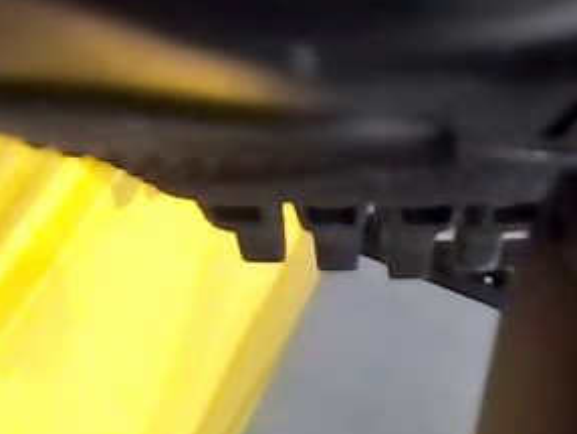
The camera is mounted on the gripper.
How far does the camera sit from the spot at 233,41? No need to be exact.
That's 5 centimeters.
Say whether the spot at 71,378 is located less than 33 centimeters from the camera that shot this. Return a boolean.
true
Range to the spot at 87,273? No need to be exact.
It's roughly 19 centimeters from the lens.
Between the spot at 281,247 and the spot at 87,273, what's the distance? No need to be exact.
It comes to 9 centimeters.
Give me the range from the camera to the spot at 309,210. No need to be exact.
About 10 centimeters from the camera.
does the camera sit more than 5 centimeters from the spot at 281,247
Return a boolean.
true
